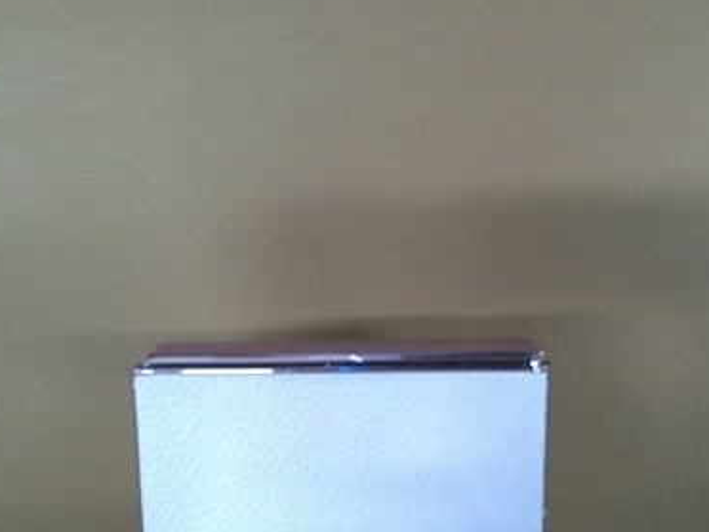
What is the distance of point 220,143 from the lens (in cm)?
19.0

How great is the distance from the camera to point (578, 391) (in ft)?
0.639

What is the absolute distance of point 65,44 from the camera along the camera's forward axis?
7.41 inches

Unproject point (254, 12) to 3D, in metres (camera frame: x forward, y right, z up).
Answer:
(0.186, -0.024, 0.062)

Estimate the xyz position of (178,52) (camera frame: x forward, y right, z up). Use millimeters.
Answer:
(188, -43, 52)

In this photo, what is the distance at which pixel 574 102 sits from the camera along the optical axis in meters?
0.186

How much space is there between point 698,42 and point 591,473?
4.59 inches

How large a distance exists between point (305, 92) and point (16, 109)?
7.2 cm

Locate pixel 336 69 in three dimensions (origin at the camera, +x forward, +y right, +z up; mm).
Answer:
(187, -4, 49)

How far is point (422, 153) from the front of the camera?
0.188 m

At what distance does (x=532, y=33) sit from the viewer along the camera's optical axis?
0.604 ft

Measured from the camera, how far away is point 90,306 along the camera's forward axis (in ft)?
0.643

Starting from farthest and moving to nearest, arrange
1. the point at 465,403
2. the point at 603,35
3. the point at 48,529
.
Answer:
the point at 48,529 > the point at 603,35 > the point at 465,403

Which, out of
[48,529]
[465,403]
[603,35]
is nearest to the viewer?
[465,403]

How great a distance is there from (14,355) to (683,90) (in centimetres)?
18.6

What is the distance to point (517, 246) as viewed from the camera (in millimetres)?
191

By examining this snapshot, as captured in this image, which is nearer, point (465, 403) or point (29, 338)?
point (465, 403)

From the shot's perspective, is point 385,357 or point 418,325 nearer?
point 385,357

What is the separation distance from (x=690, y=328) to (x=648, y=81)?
0.217 feet

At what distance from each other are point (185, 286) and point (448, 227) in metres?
0.070

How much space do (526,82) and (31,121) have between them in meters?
0.124

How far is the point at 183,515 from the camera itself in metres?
0.136
